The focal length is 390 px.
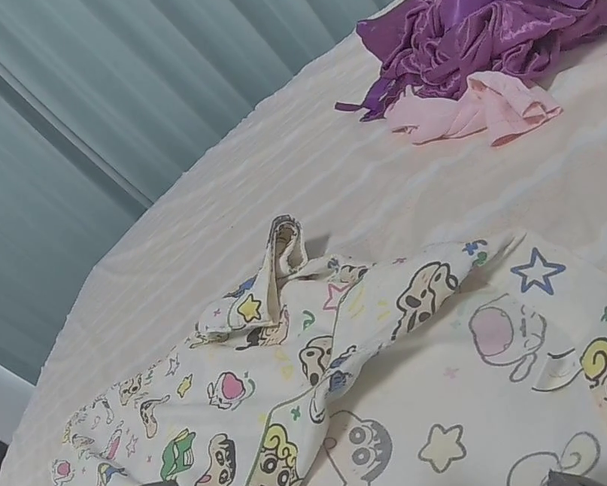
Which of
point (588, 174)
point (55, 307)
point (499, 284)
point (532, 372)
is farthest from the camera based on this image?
point (55, 307)

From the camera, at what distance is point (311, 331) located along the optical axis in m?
0.265

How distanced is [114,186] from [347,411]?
66.24 inches

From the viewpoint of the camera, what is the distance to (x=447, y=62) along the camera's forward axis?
1.120ft

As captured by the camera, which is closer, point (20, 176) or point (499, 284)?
point (499, 284)

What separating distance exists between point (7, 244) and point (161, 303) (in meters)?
1.673

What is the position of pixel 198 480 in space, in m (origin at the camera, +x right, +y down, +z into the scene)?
(-0.078, 0.163, 0.240)

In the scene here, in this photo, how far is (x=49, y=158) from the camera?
152.5cm

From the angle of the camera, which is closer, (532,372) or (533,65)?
(532,372)

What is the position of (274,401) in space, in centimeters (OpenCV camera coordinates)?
(-2.1, 10.3, 24.3)

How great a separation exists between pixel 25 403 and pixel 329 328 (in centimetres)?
269.9

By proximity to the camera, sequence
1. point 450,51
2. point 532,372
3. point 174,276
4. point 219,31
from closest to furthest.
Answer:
point 532,372
point 450,51
point 174,276
point 219,31

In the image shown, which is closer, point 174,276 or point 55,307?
point 174,276

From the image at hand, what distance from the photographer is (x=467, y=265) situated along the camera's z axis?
0.180 meters

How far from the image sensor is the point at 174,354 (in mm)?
404

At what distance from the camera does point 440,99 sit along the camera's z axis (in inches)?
13.79

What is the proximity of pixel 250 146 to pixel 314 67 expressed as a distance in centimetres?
38.3

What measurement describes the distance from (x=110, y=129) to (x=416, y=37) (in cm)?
145.2

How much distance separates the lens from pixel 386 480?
16.1cm

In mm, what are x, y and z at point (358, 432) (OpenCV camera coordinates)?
(28, 100, 190)

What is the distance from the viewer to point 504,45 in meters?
0.279

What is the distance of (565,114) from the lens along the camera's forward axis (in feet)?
0.808

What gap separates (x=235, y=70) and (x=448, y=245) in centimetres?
144.7
